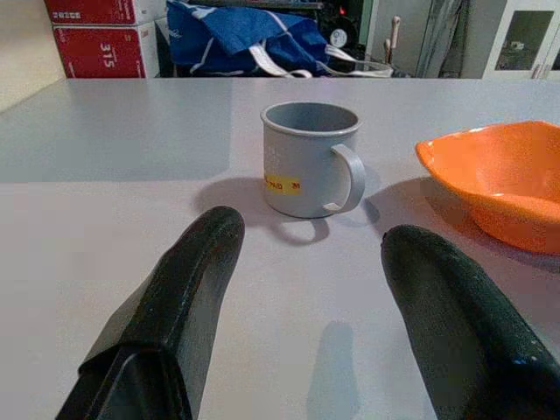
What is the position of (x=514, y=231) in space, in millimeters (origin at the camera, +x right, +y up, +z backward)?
(173, -16, -266)

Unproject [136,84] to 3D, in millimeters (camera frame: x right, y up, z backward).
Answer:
(-278, 238, -679)

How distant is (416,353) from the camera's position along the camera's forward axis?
91 mm

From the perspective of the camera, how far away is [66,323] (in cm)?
21.1

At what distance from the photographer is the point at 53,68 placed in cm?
67.4

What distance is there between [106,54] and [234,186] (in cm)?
54.1

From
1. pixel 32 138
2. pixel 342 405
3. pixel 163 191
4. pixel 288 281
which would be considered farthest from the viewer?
pixel 32 138

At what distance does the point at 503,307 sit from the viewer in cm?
6.4

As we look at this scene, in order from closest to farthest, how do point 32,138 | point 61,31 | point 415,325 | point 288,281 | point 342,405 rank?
point 415,325 → point 342,405 → point 288,281 → point 32,138 → point 61,31

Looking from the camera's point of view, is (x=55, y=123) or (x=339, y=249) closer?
(x=339, y=249)

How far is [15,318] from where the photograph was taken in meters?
0.213

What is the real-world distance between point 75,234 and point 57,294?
66 mm

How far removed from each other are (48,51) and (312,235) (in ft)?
2.169

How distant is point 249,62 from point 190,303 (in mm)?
826

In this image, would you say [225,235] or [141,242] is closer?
[225,235]

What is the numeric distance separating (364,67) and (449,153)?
2.046 ft

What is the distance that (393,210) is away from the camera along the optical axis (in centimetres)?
32.4

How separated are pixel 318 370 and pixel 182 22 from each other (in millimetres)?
814

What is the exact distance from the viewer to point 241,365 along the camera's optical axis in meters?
0.191

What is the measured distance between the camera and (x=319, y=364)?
19.3 cm

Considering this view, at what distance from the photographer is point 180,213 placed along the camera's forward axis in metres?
0.311

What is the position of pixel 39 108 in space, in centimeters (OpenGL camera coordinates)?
(-37.1, 15.4, -54.4)

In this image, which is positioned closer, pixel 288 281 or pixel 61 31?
pixel 288 281
